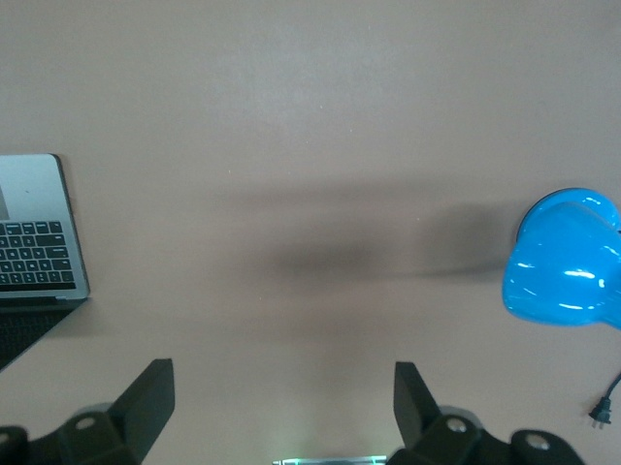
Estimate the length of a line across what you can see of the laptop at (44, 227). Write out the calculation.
Real size ≈ 23.6 cm
Edges: (44, 154), (44, 333)
Apparent size = 333 - 154 = 179 px
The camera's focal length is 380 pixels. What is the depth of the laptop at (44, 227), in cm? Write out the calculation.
Distance = focal length * real size / apparent size = 380 * 23.6 / 179 = 50.1 cm
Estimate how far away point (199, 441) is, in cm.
63.7
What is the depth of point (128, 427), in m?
0.114
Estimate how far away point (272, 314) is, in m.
0.569
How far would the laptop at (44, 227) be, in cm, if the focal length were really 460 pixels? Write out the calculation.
Distance = focal length * real size / apparent size = 460 * 23.6 / 179 = 60.6 cm
